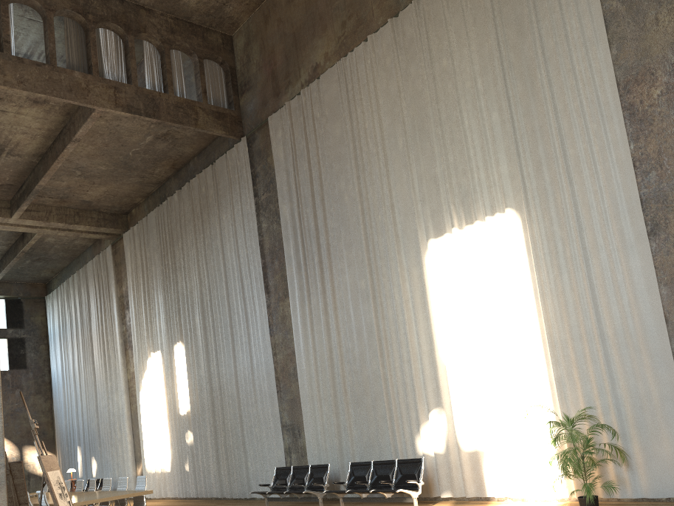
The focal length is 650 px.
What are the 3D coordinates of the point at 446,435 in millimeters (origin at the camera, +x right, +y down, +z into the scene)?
(1847, 3043, 10607)

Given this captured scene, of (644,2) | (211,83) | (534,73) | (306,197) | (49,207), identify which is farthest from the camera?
(49,207)

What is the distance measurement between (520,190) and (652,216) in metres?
2.00

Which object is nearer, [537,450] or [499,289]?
[537,450]

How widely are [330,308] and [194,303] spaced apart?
5.78 metres

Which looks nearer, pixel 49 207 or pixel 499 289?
pixel 499 289

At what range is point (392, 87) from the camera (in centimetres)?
1239

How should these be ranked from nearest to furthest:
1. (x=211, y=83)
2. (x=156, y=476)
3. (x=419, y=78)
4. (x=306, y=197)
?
1. (x=419, y=78)
2. (x=306, y=197)
3. (x=211, y=83)
4. (x=156, y=476)

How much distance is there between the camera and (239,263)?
1599 centimetres

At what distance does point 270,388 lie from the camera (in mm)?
14653

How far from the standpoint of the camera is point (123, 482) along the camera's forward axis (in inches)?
507

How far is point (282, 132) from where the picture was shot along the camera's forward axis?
15.0 m

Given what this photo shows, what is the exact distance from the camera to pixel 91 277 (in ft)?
77.7

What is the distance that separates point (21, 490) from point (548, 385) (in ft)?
23.2

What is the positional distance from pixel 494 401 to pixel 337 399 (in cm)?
385

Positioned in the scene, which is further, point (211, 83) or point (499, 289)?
point (211, 83)

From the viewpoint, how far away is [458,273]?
10865mm

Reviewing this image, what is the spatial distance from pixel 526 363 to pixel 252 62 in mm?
10427

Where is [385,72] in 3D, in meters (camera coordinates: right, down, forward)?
(0.89, -3.28, 12.53)

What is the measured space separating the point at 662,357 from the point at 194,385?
12.4 meters

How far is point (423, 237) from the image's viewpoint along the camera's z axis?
11.5 metres

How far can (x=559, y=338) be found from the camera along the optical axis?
9287 mm

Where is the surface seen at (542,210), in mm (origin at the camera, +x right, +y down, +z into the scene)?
(3014, -599, 9770)
